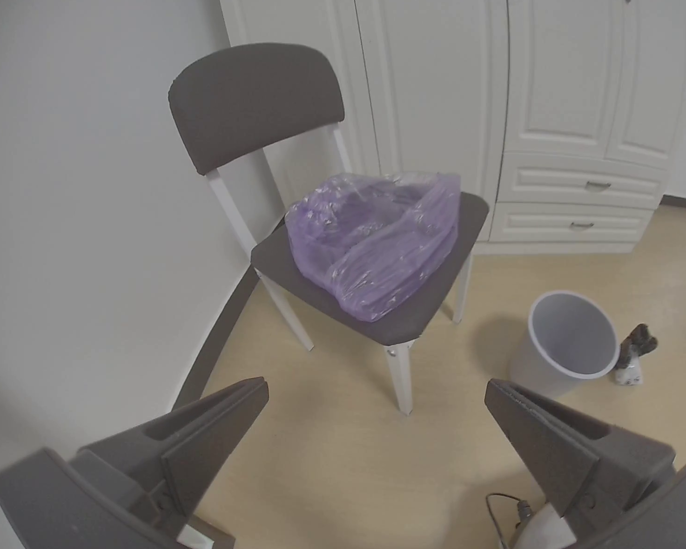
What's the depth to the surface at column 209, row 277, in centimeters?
84.8 cm
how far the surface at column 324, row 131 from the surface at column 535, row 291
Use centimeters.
92.4 cm
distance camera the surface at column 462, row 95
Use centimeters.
51.5 cm
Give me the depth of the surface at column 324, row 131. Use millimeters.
695 mm
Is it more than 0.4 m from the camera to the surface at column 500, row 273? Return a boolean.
true
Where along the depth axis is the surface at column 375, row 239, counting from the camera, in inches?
12.6 in
